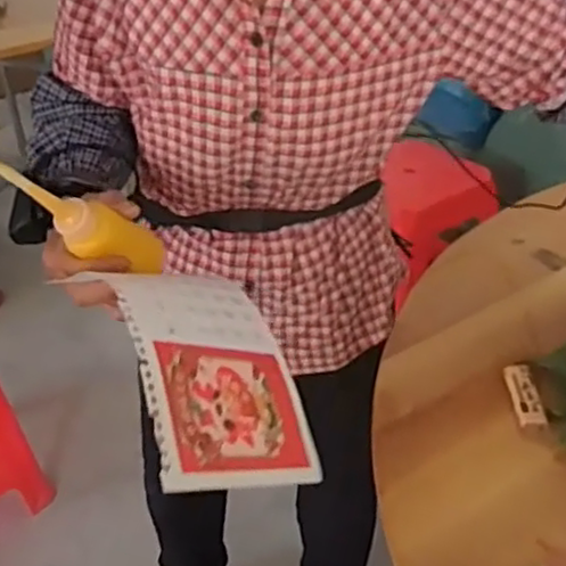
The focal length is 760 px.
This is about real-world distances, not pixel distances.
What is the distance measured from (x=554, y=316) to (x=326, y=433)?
462 mm

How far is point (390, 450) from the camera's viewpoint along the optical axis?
0.66m

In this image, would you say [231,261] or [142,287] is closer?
[142,287]

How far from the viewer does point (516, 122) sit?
6.083ft

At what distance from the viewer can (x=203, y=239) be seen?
80.9cm

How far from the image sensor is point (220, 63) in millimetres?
656

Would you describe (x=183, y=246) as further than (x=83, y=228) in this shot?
Yes

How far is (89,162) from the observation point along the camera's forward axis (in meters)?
0.73

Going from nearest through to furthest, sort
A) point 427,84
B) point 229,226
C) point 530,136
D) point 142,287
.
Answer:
point 142,287 < point 427,84 < point 229,226 < point 530,136

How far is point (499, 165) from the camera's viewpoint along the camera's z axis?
1.91 metres

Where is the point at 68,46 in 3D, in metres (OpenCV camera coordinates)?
(-0.202, -0.223, 0.707)

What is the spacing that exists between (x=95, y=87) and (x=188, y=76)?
11.4cm

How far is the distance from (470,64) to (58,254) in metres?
0.42

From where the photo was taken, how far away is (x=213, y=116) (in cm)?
68.8

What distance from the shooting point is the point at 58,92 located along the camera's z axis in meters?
0.76

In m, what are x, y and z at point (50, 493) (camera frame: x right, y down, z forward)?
(-0.507, 0.460, 1.613)

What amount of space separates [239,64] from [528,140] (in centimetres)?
128.6

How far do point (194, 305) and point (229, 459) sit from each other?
0.12 m

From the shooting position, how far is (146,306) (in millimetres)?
507

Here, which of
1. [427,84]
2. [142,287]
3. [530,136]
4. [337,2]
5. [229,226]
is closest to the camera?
[142,287]

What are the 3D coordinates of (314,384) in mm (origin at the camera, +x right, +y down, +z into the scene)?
(50, 165, 1235)

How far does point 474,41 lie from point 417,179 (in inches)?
40.97

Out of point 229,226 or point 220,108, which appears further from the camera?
point 229,226
